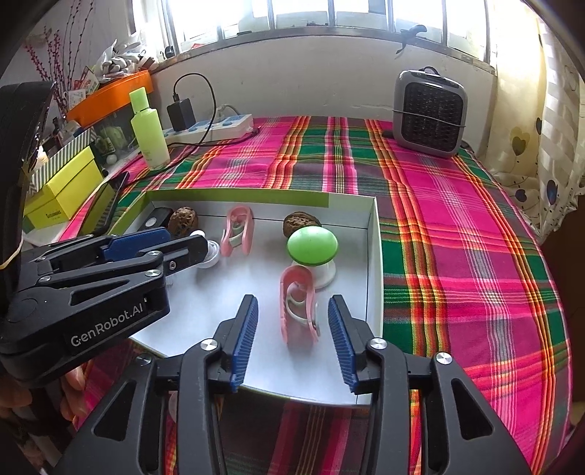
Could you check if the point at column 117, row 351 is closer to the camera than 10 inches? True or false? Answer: True
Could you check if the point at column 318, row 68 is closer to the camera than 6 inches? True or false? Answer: False
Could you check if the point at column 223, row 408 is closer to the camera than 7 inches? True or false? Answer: True
